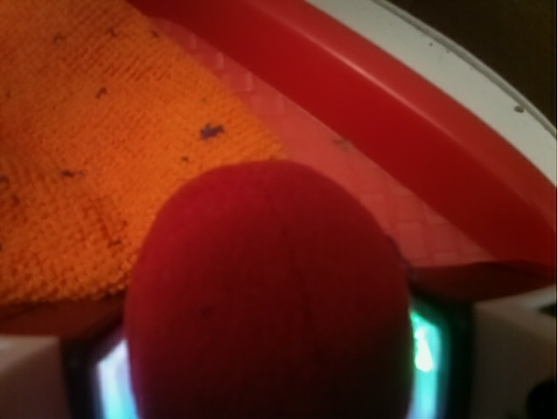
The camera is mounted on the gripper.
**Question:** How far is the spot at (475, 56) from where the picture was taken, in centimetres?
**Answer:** Maybe 9.1 cm.

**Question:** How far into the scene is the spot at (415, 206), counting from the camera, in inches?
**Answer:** It's 2.9 in away.

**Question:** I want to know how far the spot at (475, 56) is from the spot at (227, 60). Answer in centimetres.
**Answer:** Approximately 8.5 cm.

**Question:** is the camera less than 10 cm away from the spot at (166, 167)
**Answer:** yes

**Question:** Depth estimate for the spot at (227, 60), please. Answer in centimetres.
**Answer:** About 8.3 cm from the camera.

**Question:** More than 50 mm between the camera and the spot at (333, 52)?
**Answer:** yes

